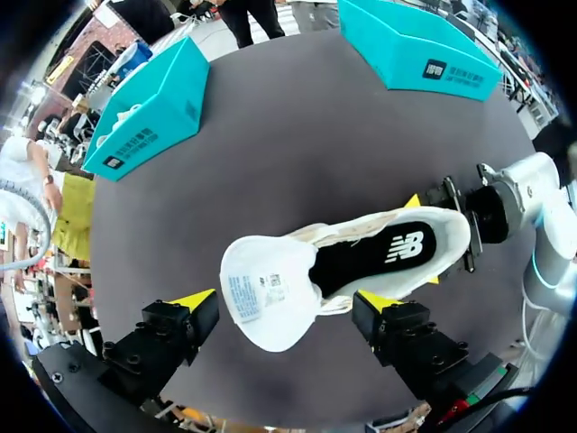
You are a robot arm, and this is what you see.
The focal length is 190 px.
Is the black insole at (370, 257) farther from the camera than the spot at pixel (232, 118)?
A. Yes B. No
B

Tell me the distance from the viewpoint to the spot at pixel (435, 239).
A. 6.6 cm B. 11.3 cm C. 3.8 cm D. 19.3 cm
D

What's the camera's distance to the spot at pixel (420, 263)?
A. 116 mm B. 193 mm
B

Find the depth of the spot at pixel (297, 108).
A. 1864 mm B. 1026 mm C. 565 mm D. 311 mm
D

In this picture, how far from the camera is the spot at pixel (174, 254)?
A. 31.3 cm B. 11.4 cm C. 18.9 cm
A

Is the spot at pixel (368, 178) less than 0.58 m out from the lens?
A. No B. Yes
B

